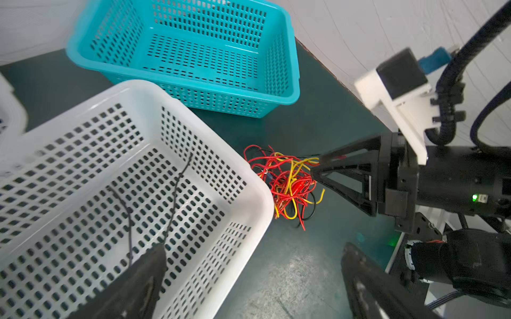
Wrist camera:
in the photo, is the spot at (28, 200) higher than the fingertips Yes
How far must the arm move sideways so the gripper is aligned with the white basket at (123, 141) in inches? Left 8.0 inches
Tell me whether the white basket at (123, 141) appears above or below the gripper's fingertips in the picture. Above
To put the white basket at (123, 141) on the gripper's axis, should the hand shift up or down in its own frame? Down
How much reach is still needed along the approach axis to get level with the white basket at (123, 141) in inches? Around 7.8 inches
